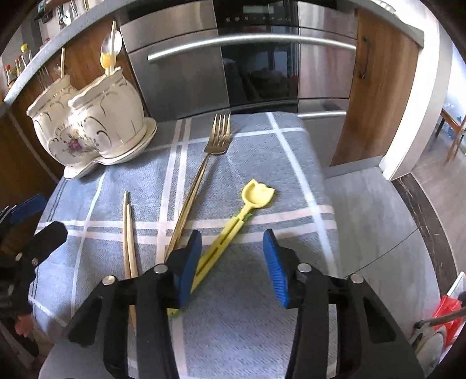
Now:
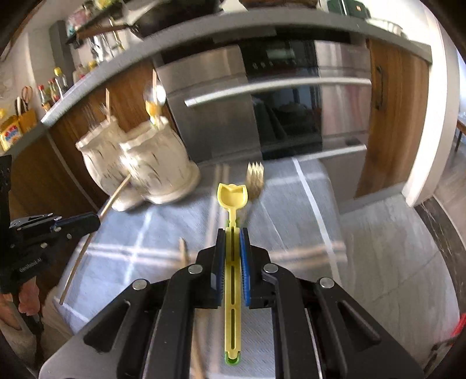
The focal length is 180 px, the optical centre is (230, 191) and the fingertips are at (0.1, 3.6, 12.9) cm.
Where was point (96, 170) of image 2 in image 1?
[45, 136]
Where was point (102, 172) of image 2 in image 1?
[51, 137]
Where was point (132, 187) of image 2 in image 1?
[82, 150]
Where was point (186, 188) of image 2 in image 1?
[141, 145]
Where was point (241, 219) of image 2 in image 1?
[204, 177]
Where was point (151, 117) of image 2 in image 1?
[106, 70]
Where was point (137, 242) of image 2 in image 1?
[88, 214]
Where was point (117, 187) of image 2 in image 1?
[67, 152]
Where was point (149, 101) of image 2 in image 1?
[105, 52]
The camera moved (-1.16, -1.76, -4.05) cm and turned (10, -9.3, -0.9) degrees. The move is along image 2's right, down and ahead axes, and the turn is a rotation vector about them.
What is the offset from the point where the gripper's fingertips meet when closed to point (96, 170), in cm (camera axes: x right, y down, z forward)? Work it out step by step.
In image 1: (45, 136)
Lens distortion: too large to triangulate
Depth by eye ≈ 21.1 cm
Right of the camera ≈ -19.9 cm
Down from the camera ≈ -3.0 cm
From the fingertips = (right, down, depth) - fingertips = (-19.9, -3.0, 21.1) - (0.1, 3.6, 12.9) = (-20.0, -6.6, 8.2) cm
Would closing now pinch that exact spot? no
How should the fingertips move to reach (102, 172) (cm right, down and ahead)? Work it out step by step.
In image 1: (51, 137)
Lens distortion: too large to triangulate
Depth by eye ≈ 21.4 cm
Right of the camera ≈ -18.8 cm
Down from the camera ≈ -2.8 cm
From the fingertips = (right, down, depth) - fingertips = (-18.8, -2.8, 21.4) - (0.1, 3.6, 12.9) = (-18.9, -6.4, 8.5) cm
Would closing now pinch that exact spot? no
